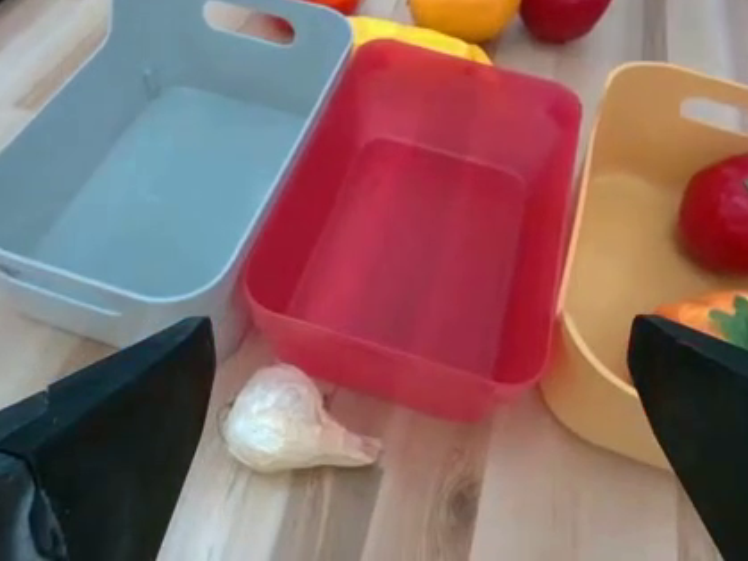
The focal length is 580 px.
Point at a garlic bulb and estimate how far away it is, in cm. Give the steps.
Pixel: (284, 424)
Edges: (265, 472), (324, 407)
Size in the image = sqrt((324 - 265)^2 + (472 - 407)^2) = 88 px
Physical size ≈ 3.5 cm
Distance from the camera = focal length * physical size / size in the image = 580 * 3.5 / 88 = 23.1 cm
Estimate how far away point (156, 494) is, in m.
0.085
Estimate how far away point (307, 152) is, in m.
0.269
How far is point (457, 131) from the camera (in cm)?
35.5
